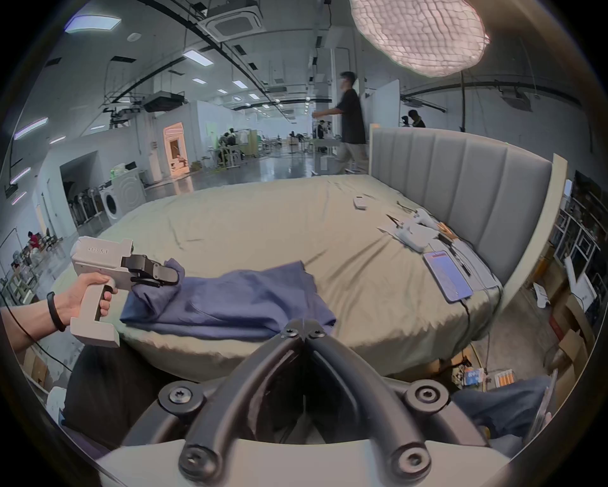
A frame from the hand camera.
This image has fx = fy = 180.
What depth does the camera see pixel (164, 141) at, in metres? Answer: 5.070 metres
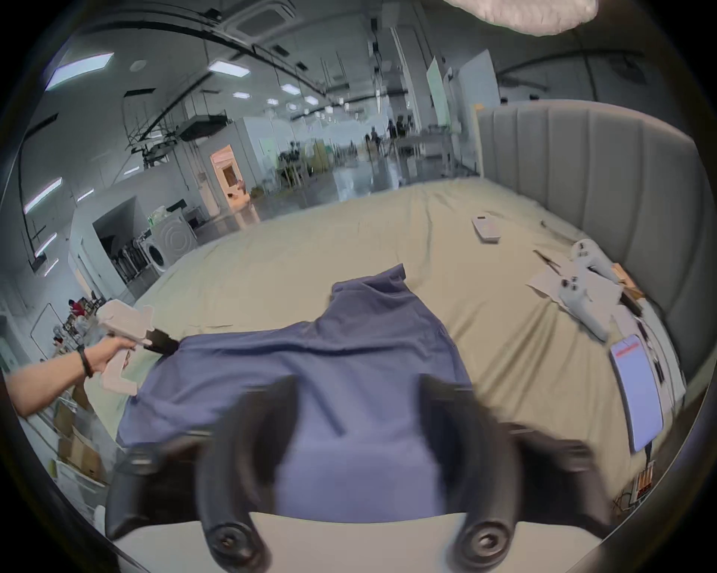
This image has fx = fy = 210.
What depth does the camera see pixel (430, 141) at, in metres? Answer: 2.489 metres
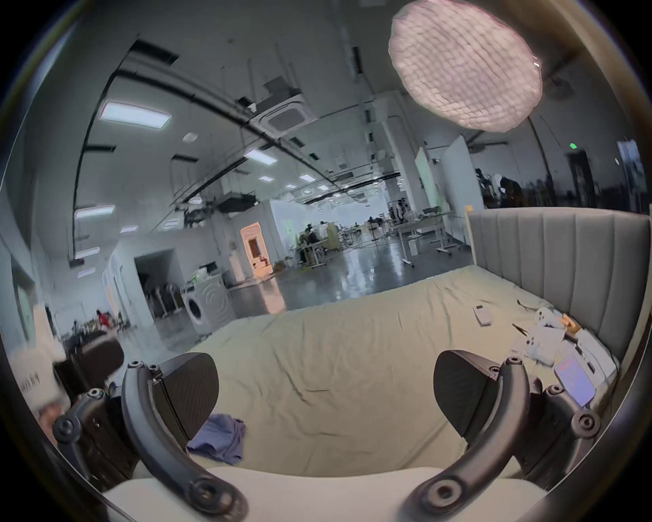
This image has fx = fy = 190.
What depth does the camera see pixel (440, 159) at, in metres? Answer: 3.029 metres
